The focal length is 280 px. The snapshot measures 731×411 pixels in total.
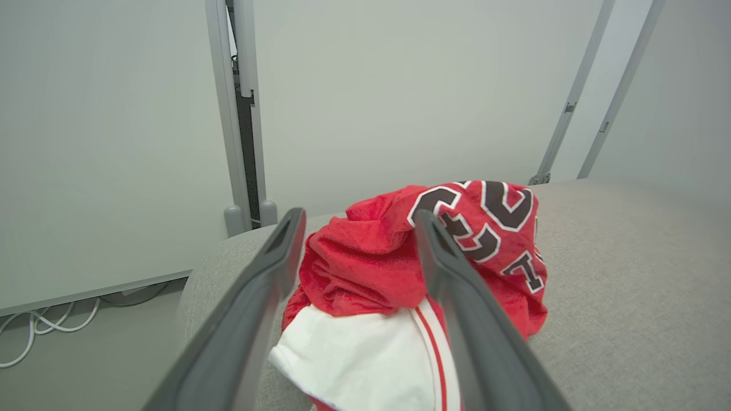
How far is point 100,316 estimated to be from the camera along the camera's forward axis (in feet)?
2.073

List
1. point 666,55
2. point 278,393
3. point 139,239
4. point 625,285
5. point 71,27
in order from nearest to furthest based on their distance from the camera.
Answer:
1. point 278,393
2. point 625,285
3. point 71,27
4. point 139,239
5. point 666,55

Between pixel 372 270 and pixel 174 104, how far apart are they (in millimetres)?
527

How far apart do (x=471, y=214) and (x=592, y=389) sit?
0.184 meters

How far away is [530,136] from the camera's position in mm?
987

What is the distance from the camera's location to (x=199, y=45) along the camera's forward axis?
48.1 cm

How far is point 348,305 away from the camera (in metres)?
0.197

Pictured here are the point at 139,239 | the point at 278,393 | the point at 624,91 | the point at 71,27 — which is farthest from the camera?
the point at 624,91

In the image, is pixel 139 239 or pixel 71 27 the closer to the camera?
pixel 71 27

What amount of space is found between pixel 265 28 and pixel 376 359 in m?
0.573

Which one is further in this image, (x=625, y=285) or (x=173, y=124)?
(x=173, y=124)

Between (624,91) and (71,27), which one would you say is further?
(624,91)

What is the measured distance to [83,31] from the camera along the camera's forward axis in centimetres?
40.5

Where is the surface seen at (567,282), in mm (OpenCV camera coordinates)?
(239, 92, 317)

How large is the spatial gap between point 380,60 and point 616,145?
880 millimetres

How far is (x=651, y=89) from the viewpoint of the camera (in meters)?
0.786

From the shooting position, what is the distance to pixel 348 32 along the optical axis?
57.0cm

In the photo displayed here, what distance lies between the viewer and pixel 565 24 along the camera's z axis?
0.793m

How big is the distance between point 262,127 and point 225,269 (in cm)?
36.5

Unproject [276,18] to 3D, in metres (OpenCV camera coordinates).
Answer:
(-0.162, -0.345, 0.508)

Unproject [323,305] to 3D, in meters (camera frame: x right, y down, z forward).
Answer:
(-0.029, 0.074, 0.203)

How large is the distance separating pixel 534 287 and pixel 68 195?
752mm

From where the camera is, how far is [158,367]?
54.6cm
